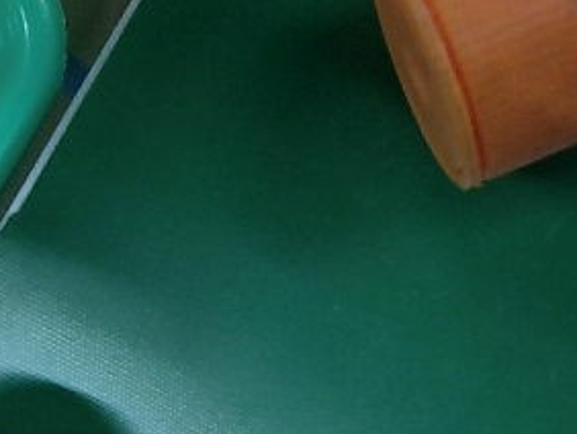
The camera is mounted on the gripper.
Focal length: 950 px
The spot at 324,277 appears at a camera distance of 0.202 m.
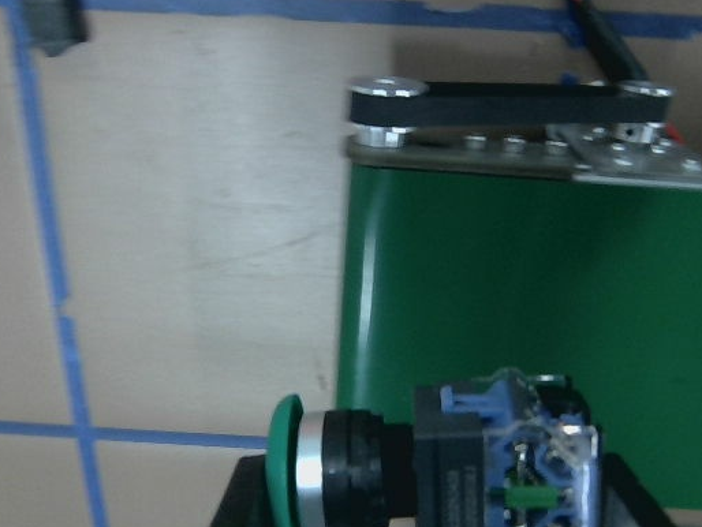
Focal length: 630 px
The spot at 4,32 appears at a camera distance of 0.266 m.
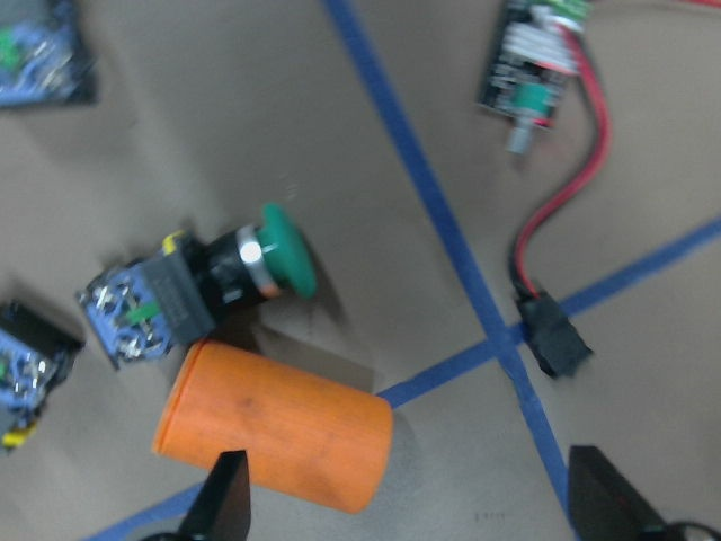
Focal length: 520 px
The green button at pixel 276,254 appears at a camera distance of 0.190 m.
